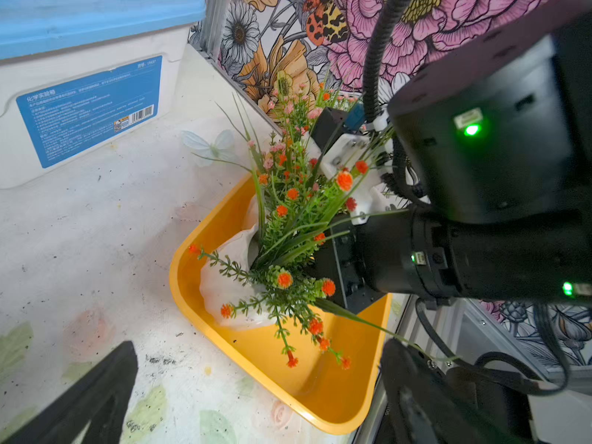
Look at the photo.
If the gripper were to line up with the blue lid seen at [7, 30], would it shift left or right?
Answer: left
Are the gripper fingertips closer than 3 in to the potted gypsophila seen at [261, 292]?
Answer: no
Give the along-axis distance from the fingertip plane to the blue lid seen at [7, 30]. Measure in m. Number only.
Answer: 0.161
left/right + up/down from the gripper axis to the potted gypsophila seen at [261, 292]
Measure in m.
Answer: 0.001 left, 0.051 down
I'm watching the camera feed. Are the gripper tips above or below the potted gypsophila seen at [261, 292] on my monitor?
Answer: below
